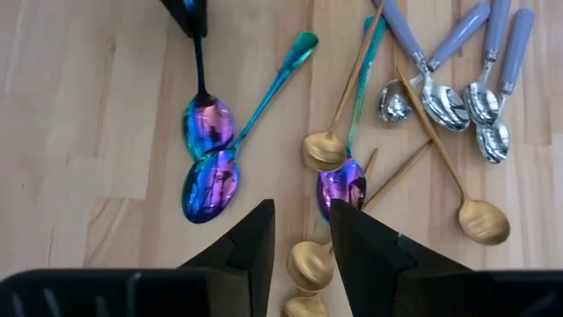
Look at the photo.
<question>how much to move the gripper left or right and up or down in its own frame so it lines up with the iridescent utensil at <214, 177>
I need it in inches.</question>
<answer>left by 2.5, down by 1.5</answer>
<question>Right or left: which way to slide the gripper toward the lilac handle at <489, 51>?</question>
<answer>right</answer>
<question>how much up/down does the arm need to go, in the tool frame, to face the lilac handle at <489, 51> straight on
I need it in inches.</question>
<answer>up by 2.3</answer>
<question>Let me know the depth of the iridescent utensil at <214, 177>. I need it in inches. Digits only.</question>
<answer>9.3</answer>
